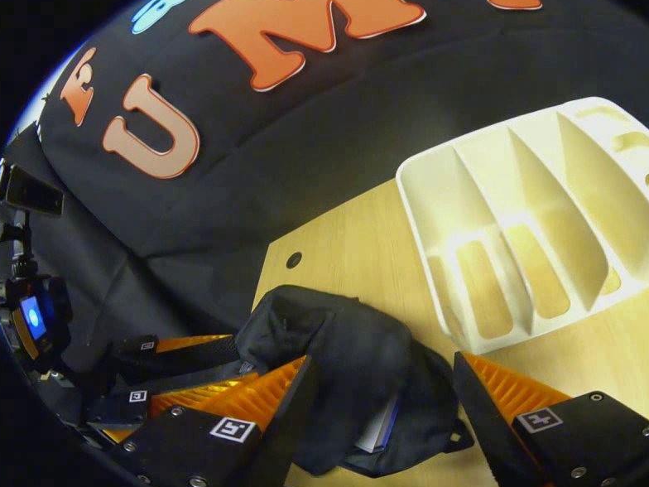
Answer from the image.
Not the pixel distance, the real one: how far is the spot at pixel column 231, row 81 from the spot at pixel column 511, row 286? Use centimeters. Looks like 62.7 centimeters.
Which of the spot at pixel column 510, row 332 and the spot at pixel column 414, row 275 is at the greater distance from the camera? the spot at pixel column 414, row 275
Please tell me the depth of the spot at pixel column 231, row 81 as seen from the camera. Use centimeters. I'd say 40.9 centimeters.
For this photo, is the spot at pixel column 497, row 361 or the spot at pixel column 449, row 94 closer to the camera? Pretty sure it's the spot at pixel column 497, row 361.
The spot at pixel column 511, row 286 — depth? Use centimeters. Roughly 28.7 centimeters.
